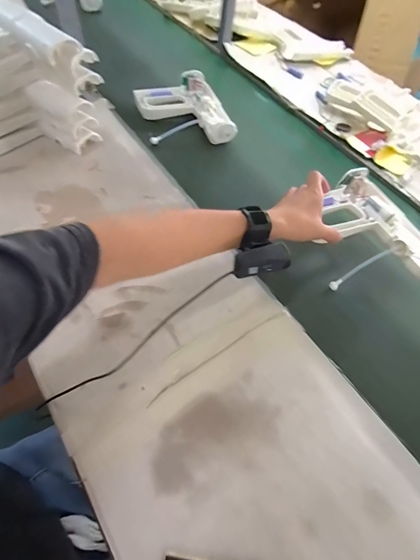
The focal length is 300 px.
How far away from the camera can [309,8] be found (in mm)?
1511

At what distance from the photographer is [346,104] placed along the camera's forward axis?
71.7cm

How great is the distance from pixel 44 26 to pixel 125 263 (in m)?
0.469

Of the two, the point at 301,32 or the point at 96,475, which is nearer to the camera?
the point at 96,475

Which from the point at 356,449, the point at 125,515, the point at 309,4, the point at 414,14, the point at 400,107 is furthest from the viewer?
the point at 309,4

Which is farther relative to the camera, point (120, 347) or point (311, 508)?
point (120, 347)

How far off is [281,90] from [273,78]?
5.8cm

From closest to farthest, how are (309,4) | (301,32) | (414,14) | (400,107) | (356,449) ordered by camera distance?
(356,449) < (400,107) < (301,32) < (414,14) < (309,4)

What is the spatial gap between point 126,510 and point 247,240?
339 mm

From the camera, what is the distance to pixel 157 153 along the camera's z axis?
0.676m

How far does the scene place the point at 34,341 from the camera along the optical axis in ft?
0.868

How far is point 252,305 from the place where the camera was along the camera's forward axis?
0.466m

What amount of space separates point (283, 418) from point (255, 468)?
68mm

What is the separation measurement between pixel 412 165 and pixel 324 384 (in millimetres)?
559

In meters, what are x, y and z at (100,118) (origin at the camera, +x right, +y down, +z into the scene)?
(-0.218, -0.324, 0.608)

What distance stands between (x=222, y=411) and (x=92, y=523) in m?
0.227

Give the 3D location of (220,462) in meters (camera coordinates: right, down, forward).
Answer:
(0.012, 0.219, 0.365)

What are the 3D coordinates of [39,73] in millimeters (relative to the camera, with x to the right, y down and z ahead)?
(-307, -372, 548)

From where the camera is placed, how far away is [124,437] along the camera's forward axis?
370 mm

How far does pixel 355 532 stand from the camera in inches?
13.26

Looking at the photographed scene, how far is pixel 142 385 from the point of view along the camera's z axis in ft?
1.316

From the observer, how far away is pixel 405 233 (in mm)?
502

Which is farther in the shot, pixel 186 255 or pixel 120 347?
pixel 120 347
